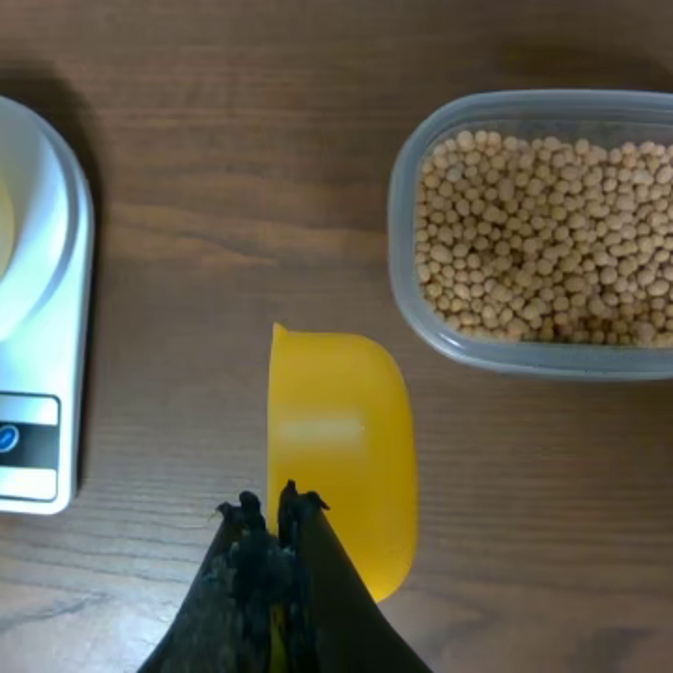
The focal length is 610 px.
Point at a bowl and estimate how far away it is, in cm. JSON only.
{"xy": [612, 118], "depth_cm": 26.1}
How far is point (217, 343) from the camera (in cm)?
32.8
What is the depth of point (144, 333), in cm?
33.1
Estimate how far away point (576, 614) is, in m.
0.301
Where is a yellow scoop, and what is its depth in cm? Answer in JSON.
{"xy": [343, 442], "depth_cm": 10.6}
